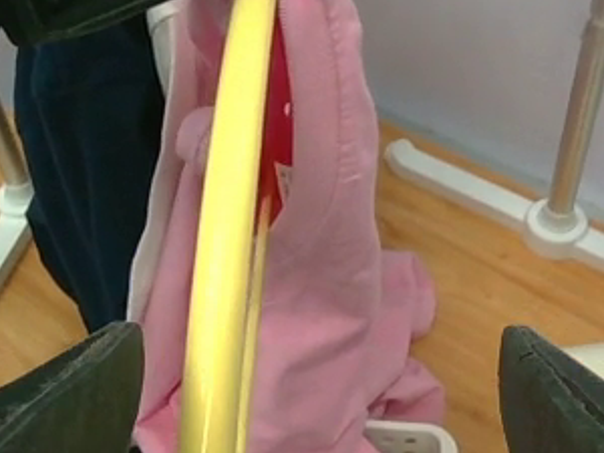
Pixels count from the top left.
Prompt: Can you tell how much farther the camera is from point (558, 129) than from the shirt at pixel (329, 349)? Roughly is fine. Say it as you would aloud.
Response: forty centimetres

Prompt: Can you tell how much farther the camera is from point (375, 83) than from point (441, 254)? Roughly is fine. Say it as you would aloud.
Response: eighteen centimetres

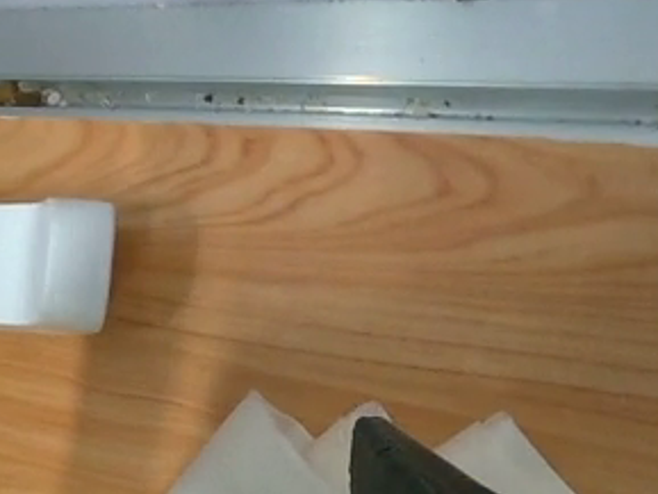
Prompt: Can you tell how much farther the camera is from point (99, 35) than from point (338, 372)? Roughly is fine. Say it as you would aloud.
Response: six centimetres

